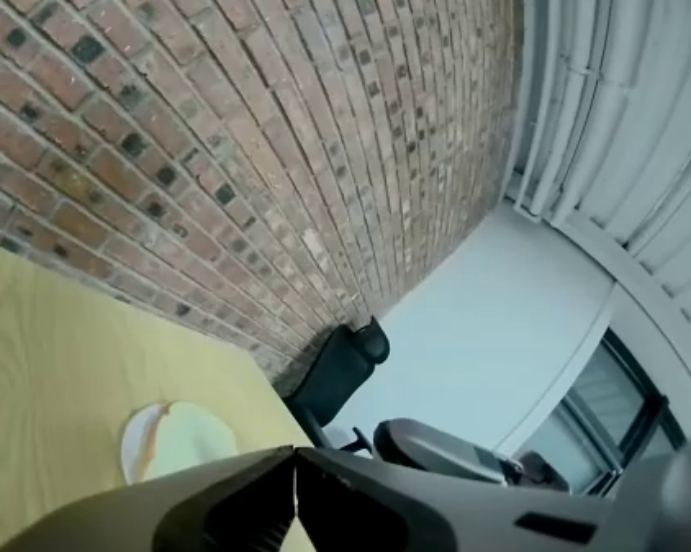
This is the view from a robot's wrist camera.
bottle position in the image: not in this picture
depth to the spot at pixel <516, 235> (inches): 72.1
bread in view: yes
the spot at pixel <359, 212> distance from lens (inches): 34.7
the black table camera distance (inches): not found
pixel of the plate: <135, 452>
